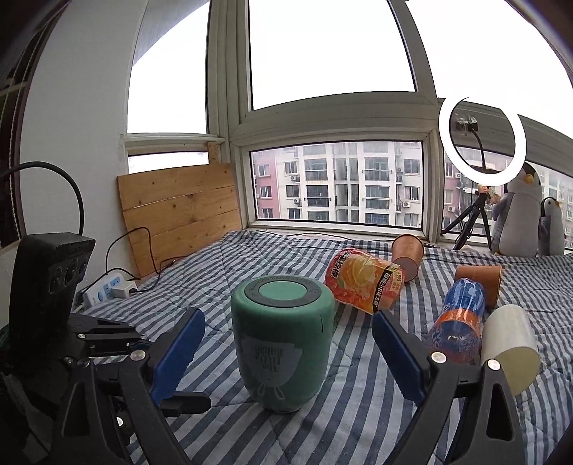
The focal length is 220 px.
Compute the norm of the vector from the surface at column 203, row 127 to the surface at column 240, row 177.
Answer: About 26.5cm apart.
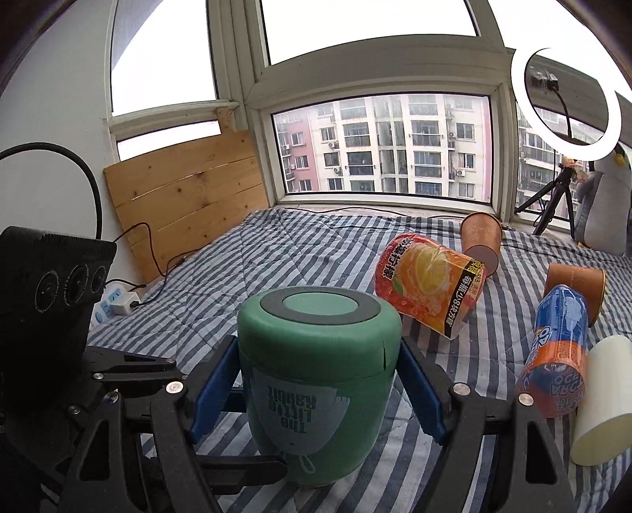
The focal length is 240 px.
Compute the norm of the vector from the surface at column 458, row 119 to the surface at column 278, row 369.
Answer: About 67.0cm apart.
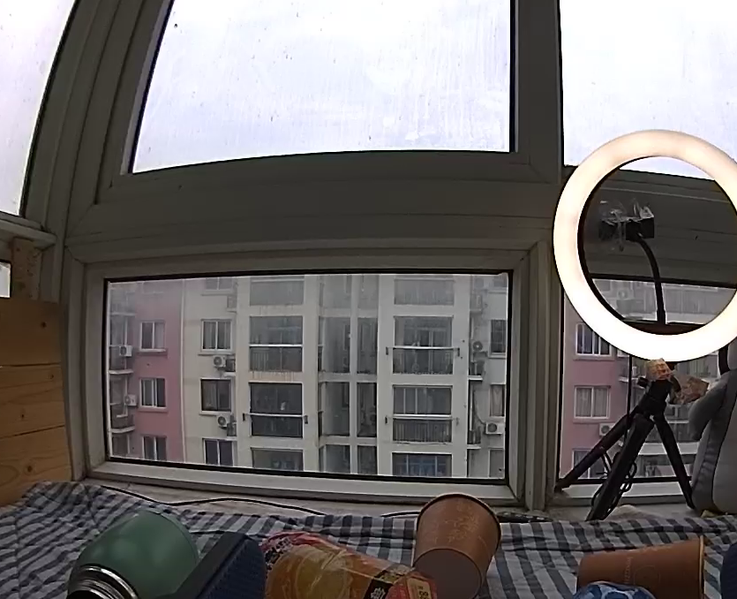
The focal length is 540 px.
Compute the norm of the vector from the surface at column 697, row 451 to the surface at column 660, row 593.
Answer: About 40.9cm apart.
